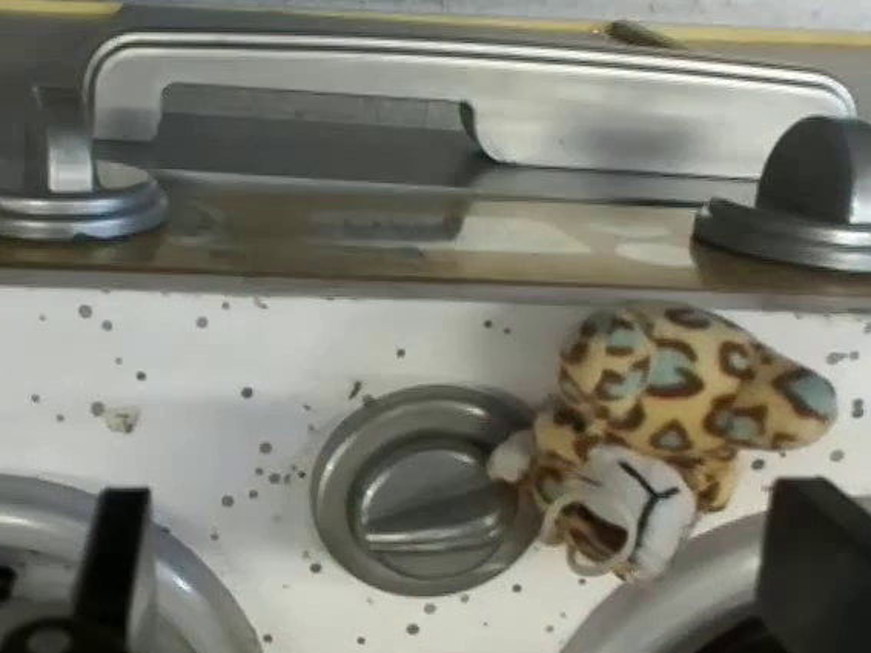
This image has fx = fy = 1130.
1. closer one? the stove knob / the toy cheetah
the toy cheetah
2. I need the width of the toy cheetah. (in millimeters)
approx. 54 millimeters
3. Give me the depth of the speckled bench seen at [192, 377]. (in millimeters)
approx. 244 millimeters
